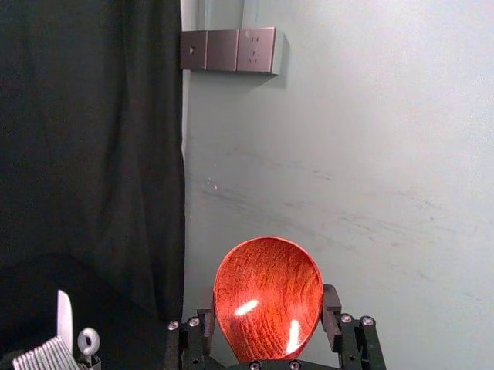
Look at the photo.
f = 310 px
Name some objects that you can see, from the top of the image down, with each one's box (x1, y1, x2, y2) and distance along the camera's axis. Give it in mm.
black curtain: [0, 0, 184, 321], 736 mm
brown wall socket: [181, 30, 208, 70], 714 mm
white knife: [57, 290, 73, 354], 233 mm
gray ring-shaped handle: [77, 328, 100, 355], 233 mm

